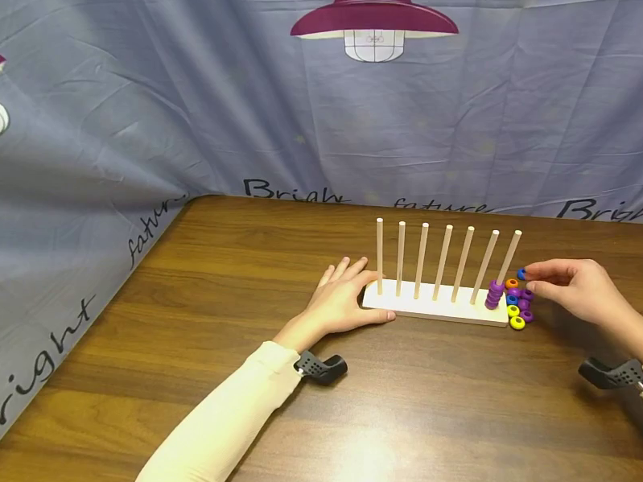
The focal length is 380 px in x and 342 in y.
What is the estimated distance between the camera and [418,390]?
46.8cm

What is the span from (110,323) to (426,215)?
1.788 feet

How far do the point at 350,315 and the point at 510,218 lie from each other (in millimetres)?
401

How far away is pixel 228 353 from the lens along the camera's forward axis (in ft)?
1.781

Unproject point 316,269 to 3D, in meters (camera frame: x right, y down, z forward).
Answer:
(-0.005, 0.052, 0.631)

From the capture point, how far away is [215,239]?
27.67 inches

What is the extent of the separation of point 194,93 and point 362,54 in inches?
10.07

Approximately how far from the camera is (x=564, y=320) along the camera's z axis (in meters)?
0.513

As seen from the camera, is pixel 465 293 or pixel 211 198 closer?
pixel 465 293

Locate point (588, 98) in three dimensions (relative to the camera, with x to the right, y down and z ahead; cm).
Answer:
(37.0, -21.9, 46.9)

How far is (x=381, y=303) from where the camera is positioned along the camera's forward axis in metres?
0.550

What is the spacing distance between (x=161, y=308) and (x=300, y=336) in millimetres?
246

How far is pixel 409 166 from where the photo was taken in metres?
0.623

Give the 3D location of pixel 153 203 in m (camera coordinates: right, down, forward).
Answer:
(-0.286, -0.074, 0.700)

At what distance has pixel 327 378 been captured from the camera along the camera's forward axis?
1.578 ft

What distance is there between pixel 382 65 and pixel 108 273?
50.6 cm

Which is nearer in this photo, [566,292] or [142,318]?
[566,292]

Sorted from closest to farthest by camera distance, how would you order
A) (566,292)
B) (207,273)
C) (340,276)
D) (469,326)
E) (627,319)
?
(627,319) < (566,292) < (469,326) < (340,276) < (207,273)

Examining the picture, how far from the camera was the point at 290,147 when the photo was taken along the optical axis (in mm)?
645

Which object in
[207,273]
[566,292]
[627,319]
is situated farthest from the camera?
[207,273]

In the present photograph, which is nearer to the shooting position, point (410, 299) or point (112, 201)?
point (410, 299)

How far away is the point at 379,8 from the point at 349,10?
3.6 cm

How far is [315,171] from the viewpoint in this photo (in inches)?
27.04
